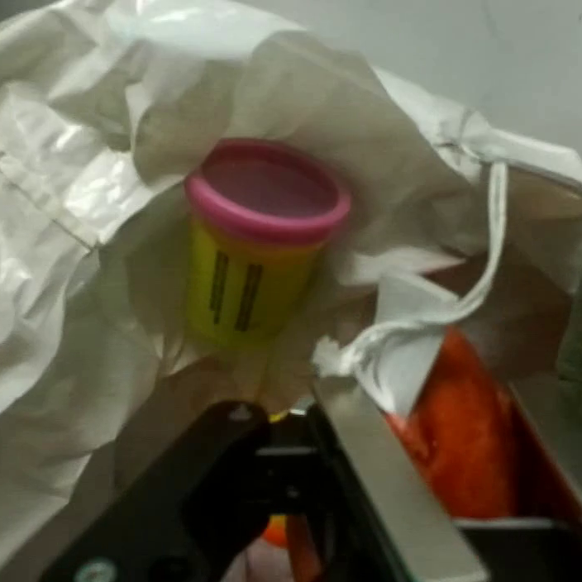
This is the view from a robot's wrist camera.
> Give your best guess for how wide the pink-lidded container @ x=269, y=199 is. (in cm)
4.1 cm.
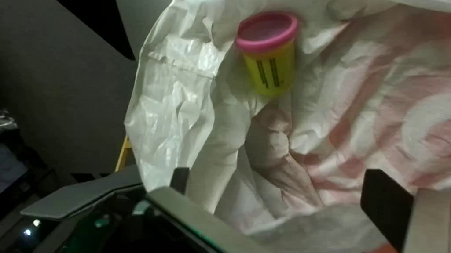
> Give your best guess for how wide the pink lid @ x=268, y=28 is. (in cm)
4.4 cm.
